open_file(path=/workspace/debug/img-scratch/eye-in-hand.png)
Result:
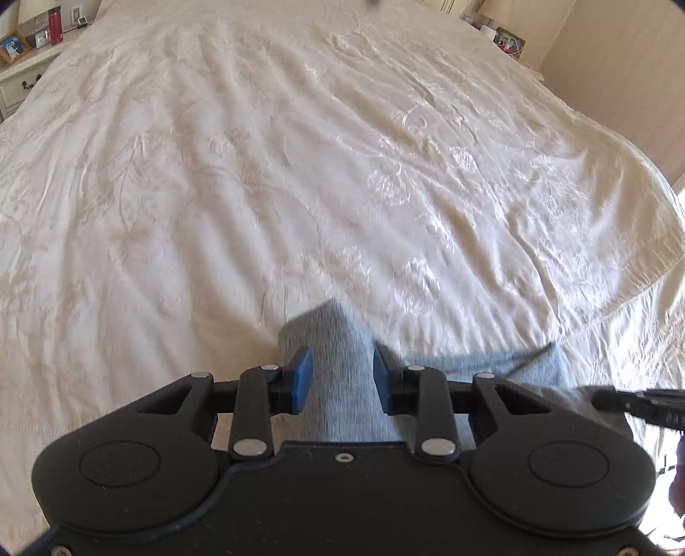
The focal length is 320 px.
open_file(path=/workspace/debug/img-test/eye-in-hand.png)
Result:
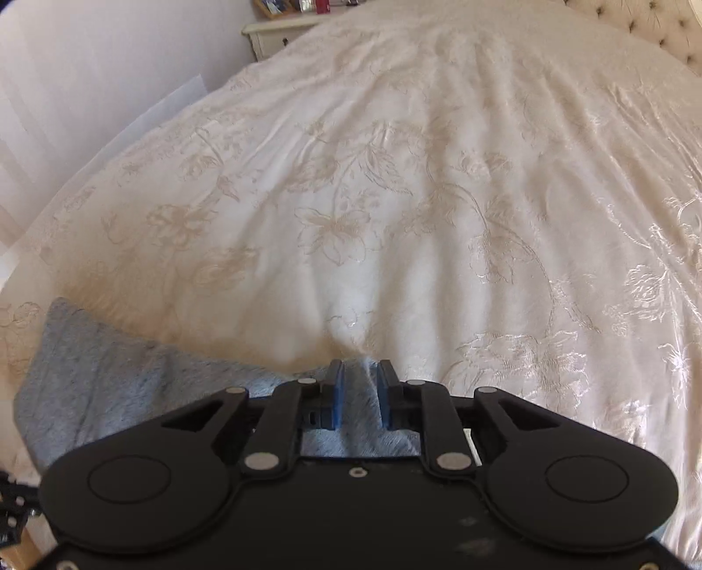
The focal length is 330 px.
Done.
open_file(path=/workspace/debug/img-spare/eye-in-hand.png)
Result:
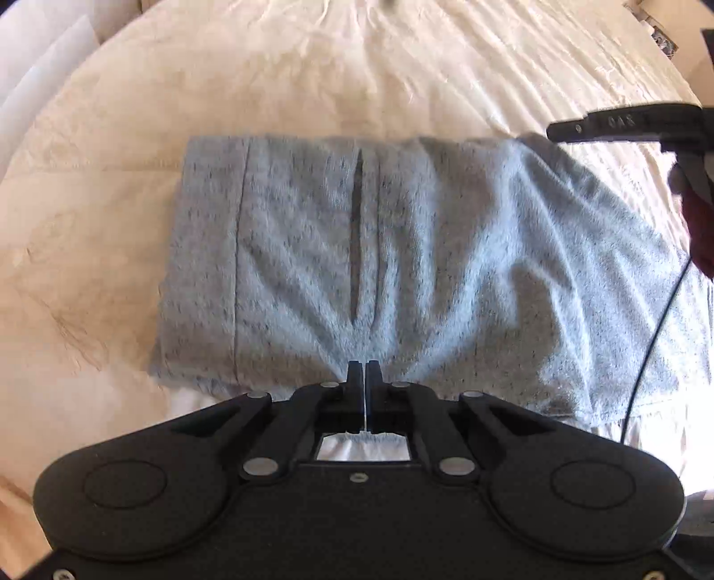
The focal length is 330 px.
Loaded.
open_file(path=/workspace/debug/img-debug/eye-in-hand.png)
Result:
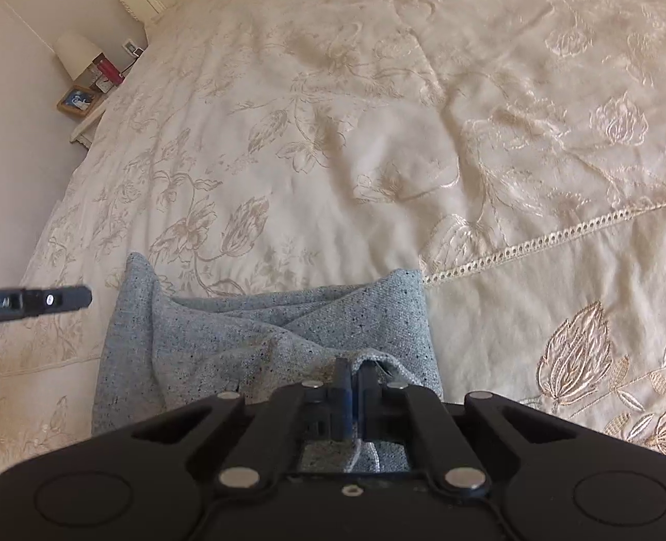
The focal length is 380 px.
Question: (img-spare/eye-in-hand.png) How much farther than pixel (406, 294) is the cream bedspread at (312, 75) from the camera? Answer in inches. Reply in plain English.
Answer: It's 2.5 inches farther away.

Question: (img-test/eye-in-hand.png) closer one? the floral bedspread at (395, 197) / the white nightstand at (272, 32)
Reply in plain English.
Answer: The floral bedspread is in front.

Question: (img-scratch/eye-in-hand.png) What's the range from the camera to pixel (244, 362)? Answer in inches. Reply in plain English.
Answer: About 8.3 inches from the camera.

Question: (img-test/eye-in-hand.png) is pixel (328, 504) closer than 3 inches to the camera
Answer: yes

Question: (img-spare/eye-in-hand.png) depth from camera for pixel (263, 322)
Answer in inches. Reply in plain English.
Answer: 5.8 inches.

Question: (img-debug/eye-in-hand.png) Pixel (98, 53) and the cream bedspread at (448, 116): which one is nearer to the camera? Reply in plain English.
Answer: The cream bedspread at (448, 116) is nearer the lens.

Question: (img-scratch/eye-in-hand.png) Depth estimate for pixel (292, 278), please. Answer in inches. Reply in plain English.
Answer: Close to 10.1 inches.

